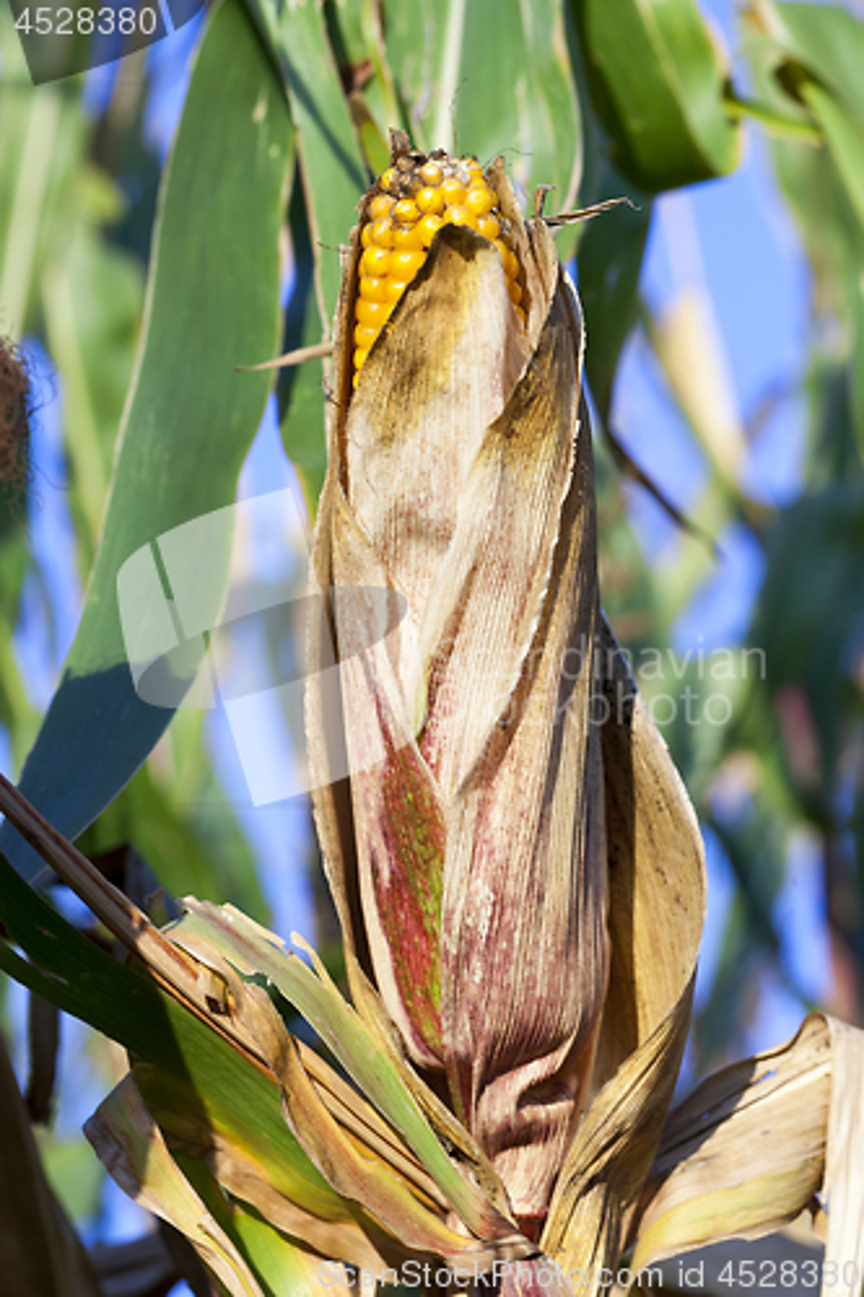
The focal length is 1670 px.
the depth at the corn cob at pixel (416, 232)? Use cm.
31.4
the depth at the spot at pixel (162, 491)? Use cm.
37.5
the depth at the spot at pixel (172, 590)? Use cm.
37.2
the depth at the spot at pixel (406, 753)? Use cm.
30.2
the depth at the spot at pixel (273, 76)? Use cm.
41.6
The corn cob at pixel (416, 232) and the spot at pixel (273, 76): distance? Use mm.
126
